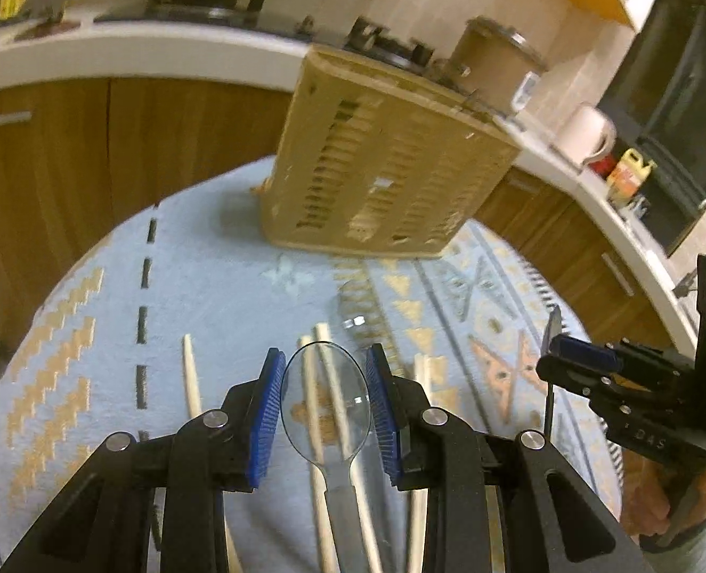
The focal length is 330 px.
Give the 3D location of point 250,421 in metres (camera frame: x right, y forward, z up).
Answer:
(-0.026, 0.077, -0.035)

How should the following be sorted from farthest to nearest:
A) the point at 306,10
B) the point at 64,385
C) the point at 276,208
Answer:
the point at 306,10, the point at 276,208, the point at 64,385

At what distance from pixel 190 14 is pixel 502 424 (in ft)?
2.083

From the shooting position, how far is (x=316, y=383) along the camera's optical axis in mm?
127

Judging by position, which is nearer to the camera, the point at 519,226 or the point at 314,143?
the point at 314,143

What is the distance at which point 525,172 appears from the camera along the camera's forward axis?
0.628 metres

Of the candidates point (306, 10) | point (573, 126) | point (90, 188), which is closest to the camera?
point (90, 188)

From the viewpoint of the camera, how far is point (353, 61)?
20.4 cm

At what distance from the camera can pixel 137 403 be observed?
0.470ft

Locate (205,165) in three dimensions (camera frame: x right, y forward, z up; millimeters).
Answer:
(-194, 384, 161)

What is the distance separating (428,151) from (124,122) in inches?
13.58

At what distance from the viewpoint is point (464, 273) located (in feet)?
1.089

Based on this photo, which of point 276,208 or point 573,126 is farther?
point 573,126

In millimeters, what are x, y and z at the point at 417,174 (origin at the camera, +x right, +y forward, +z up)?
(48, 227, 81)

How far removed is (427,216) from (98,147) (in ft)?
1.287

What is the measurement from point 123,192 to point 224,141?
0.162 m

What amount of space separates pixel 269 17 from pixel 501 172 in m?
0.573

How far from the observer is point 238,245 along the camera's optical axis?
0.785ft

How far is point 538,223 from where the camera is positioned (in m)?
0.850

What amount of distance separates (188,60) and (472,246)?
0.385 metres

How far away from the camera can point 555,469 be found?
56mm

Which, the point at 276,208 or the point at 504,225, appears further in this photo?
the point at 504,225

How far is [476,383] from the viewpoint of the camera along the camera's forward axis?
248mm
